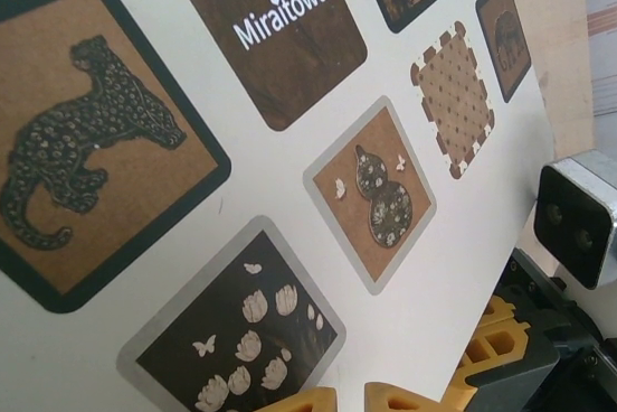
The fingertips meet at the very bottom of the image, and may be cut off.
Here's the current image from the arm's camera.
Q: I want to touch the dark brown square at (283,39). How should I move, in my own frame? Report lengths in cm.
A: left by 1.4 centimetres, up by 7.0 centimetres, forward by 3.6 centimetres
